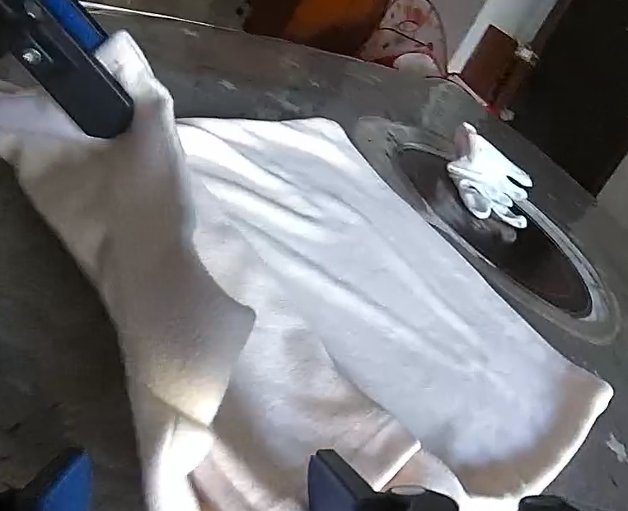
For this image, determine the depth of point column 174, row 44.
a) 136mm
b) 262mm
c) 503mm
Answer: c)
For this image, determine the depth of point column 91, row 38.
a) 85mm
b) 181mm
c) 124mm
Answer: b)
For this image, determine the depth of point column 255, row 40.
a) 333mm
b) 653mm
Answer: b)
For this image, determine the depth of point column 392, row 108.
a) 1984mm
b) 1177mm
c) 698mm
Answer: c)
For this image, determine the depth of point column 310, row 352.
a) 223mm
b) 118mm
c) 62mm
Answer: a)
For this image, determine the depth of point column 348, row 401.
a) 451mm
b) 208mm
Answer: b)
